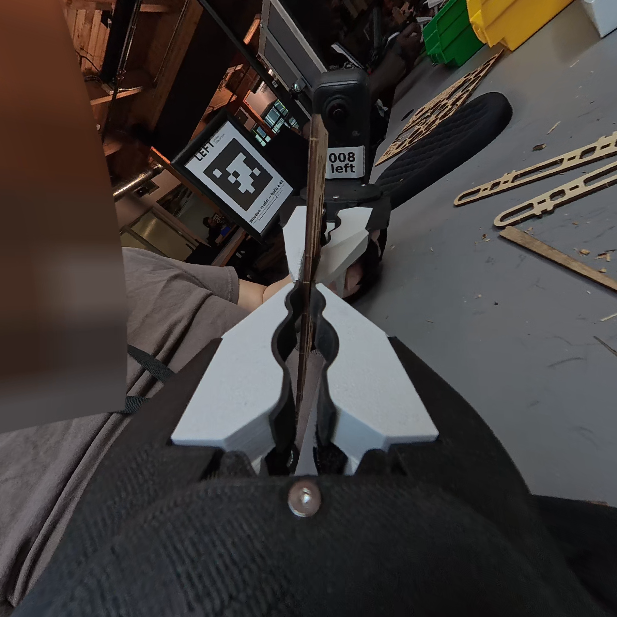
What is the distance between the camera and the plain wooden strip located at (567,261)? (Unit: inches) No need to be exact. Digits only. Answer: 6
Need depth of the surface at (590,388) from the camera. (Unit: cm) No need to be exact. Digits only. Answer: 11
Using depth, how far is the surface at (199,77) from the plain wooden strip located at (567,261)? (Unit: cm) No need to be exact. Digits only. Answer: 615
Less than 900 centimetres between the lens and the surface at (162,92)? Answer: yes
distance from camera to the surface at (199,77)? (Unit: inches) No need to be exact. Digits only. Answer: 179
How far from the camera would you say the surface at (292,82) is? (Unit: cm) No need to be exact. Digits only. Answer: 76
